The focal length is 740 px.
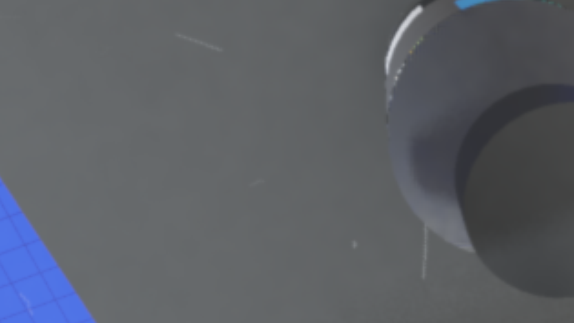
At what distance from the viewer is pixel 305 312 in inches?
9.55

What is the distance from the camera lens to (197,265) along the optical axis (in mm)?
242

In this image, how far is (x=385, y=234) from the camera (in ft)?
0.76

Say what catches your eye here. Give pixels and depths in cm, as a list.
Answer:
- bottle (523, 137): 10.0 cm

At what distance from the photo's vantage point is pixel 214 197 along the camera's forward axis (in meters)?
0.23

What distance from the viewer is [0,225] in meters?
0.25

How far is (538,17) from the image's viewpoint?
125 mm

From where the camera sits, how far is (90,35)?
0.733 feet

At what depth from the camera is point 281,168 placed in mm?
229
